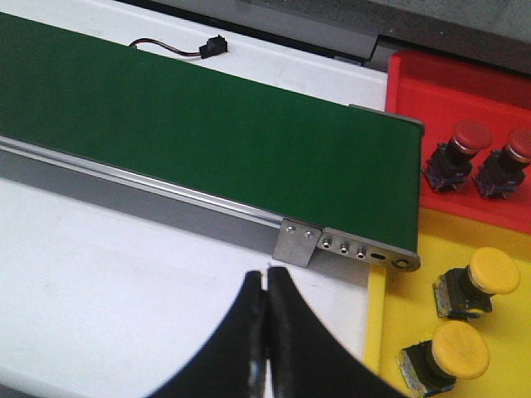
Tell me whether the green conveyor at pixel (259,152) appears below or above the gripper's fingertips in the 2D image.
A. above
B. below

A

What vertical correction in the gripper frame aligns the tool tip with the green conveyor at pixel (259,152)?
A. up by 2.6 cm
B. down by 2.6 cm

B

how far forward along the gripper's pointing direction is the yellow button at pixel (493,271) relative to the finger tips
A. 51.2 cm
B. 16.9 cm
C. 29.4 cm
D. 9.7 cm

B

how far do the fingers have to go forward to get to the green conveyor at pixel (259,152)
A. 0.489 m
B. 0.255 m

B

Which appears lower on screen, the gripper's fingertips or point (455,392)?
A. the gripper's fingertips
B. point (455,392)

B

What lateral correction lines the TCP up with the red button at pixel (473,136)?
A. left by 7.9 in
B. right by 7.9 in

B

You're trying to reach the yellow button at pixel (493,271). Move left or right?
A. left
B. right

B

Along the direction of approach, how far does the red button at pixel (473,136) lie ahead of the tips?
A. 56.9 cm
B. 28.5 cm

B

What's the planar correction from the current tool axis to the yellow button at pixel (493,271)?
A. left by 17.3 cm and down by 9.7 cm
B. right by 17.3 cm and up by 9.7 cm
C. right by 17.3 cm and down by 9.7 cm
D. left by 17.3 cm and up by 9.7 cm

C

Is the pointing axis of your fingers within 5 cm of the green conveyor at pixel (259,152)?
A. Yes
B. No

A

